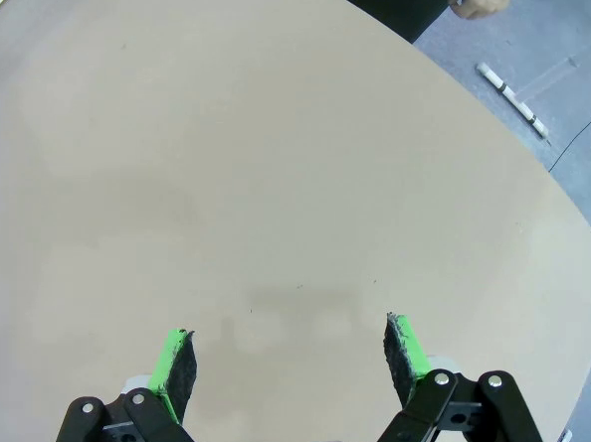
As far as I can tell, the point at (122, 118) is 25.8 centimeters from the camera.
As the crow flies, the point at (122, 118) to the point at (346, 234) is 20.2 centimeters.
From the viewpoint of this photo, the point at (346, 234) is 27.4 centimeters away.
From the viewpoint of this photo, the point at (23, 236) is 22.8 centimeters away.
Of the point at (518, 437) and the point at (310, 309), the lower depth value goes to the point at (518, 437).
The point at (23, 236) and the point at (316, 149) sit about 25.0 centimeters from each other.
The point at (518, 437) and the point at (310, 309) sit about 19.9 centimeters from each other.
From where the picture was taken, the point at (316, 149) is about 28.1 centimeters away.
